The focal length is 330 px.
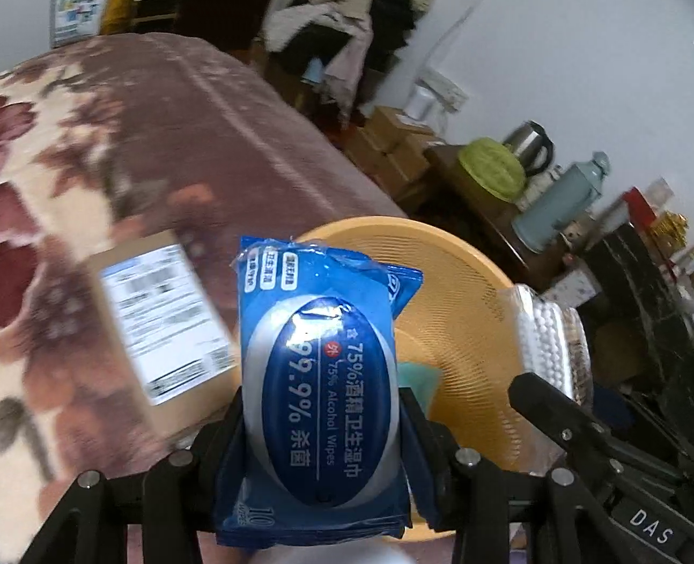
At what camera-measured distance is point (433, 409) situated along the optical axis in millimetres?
330

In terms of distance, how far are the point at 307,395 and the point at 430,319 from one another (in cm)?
29.0

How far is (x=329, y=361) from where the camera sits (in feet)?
0.319

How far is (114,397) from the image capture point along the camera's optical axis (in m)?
0.230

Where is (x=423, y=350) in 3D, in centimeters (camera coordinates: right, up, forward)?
(8.9, -7.7, 36.6)

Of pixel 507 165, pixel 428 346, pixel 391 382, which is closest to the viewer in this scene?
pixel 391 382

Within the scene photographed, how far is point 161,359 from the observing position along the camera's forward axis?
0.206 meters

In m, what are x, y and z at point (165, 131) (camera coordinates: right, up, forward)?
(-0.270, 0.237, 0.411)

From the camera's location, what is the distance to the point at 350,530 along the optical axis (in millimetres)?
85

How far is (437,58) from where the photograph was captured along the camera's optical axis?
1226mm

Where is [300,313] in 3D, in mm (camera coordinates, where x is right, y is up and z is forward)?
(-14, -10, 101)

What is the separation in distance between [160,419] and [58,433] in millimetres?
136

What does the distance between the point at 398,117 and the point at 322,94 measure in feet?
1.153

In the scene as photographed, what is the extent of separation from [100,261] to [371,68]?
144.9cm

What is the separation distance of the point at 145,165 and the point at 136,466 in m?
0.370

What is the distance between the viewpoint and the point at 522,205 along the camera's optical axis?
0.989 metres

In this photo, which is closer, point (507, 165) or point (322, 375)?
point (322, 375)

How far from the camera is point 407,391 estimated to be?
0.109 meters

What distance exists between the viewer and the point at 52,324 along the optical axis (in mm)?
232

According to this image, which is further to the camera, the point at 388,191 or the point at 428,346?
the point at 388,191

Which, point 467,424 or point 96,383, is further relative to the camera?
point 467,424

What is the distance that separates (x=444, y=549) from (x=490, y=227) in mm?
809

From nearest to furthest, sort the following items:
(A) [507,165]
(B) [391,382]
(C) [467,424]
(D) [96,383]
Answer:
1. (B) [391,382]
2. (D) [96,383]
3. (C) [467,424]
4. (A) [507,165]
